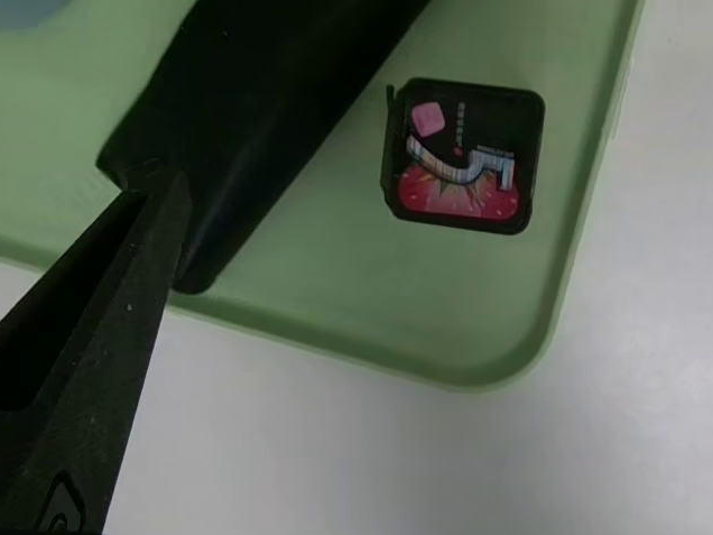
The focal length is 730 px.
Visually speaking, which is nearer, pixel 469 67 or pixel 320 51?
pixel 320 51

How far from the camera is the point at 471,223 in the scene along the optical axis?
0.676 feet

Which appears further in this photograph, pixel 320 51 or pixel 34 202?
pixel 34 202

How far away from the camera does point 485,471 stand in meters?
0.308

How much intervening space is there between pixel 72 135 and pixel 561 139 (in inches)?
8.08

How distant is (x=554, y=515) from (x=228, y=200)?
185mm

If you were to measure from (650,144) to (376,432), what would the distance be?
163 millimetres

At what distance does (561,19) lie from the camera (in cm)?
26.5

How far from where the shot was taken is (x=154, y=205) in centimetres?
10.4

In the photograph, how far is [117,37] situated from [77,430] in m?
0.261

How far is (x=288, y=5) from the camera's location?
24.8 cm

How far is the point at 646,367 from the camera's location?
0.934 feet

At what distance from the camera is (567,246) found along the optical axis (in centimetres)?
28.1

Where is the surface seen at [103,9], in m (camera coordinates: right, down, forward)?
(-0.105, -0.108, 0.303)

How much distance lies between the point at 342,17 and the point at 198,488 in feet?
0.711

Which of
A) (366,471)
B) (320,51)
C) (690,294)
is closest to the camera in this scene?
(320,51)

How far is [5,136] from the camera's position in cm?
32.4

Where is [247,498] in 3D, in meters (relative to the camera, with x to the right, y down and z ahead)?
(-0.048, 0.102, 0.334)

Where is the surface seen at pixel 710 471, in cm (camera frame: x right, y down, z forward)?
(14.2, 8.2, 28.7)

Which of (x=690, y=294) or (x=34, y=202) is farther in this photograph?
(x=34, y=202)

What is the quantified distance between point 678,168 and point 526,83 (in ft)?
0.218

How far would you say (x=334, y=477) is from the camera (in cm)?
32.3

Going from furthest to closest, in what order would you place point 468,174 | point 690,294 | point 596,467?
point 596,467
point 690,294
point 468,174
